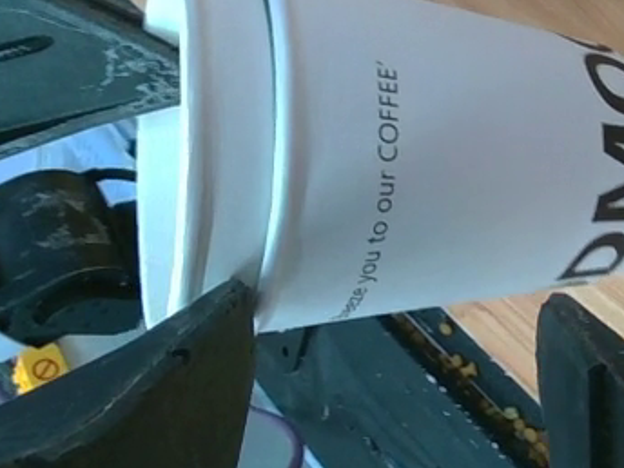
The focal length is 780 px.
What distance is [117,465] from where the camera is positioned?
0.089 m

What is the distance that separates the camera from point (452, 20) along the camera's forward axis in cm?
17.2

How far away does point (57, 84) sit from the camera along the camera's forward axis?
0.670ft

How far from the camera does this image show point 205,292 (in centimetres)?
14.0

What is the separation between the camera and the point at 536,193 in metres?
0.166

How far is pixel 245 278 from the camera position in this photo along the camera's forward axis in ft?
0.478

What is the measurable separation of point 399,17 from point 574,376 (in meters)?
0.090

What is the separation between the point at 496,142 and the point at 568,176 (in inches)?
0.86

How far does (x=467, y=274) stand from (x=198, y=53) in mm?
76

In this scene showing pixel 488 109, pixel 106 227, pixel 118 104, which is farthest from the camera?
pixel 106 227

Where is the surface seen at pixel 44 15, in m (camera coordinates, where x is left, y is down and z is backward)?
(0.063, -0.052, -0.195)

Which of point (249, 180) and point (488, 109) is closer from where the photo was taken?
point (249, 180)

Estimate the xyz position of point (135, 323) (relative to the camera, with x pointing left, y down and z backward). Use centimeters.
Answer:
(9.7, 5.0, -45.9)

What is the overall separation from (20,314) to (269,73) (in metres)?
0.309

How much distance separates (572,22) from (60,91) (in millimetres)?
179

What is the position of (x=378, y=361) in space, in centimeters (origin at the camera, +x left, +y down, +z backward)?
(-3.6, 6.7, -41.3)

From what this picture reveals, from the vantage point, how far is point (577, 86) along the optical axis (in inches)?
6.87

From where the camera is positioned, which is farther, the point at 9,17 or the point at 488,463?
the point at 488,463

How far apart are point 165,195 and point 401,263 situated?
7.6cm

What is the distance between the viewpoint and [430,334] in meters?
0.405

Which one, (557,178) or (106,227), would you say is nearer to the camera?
(557,178)

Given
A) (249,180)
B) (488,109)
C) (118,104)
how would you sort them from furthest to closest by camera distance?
(118,104), (488,109), (249,180)

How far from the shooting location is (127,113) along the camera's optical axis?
0.683ft
